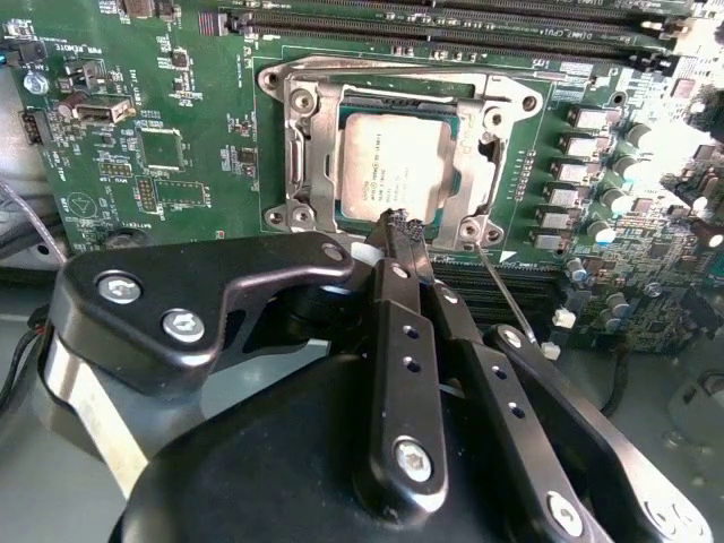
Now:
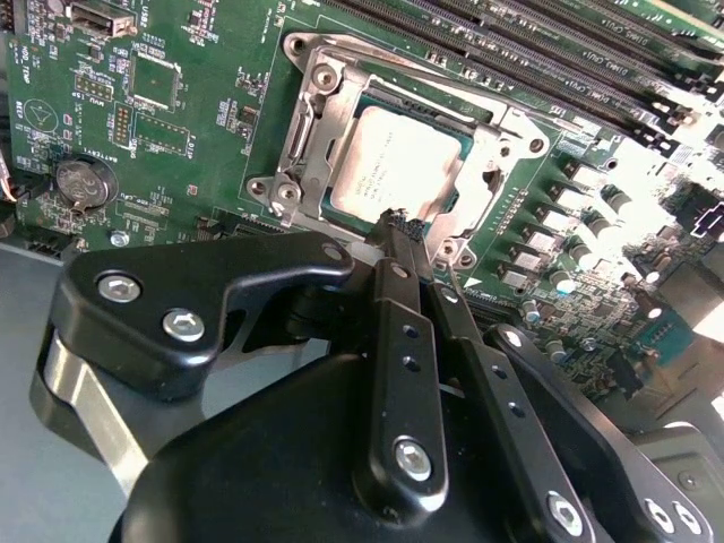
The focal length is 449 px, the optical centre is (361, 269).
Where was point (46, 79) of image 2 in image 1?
[78, 173]
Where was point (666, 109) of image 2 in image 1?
[658, 25]
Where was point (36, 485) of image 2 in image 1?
hidden
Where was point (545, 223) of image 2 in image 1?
[563, 178]
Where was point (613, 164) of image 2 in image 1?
[619, 98]
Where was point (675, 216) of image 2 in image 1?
[709, 132]
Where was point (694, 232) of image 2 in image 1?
out of view
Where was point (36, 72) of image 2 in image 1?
[69, 170]
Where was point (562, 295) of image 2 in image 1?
[607, 246]
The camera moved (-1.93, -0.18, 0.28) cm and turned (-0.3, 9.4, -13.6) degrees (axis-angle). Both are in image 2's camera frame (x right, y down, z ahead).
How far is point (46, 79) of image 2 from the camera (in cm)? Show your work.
Same point in image 1: (78, 173)
Lens distortion: small
Without the rotation = (78, 173) rotated by (0.3, -9.4, 13.6) degrees = (-1, 77)
Shift in x = -1 - 46 = -47 px
Pixels from centre = -1 - 361 = -362 px
Depth = (focal length × move right - pixels from centre × move ahead) / shift = (449 × (-1.93) - (-362) × 0.28) / (-47) = (-866.57 - (-101.36)) / (-47) = -765.21 / (-47) = 16.3 cm
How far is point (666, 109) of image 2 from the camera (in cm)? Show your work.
Same point in image 1: (658, 25)
Lens distortion: small
Without the rotation = (658, 25) rotated by (0.3, -9.4, 13.6) degrees = (606, 107)
Shift in x = 606 - 666 = -60 px
Pixels from centre = 606 - 361 = 245 px
Depth = (focal length × move right - pixels from centre × move ahead) / shift = (449 × (-1.93) - 245 × 0.28) / (-60) = (-866.57 - 68.6) / (-60) = -935.17 / (-60) = 15.6 cm
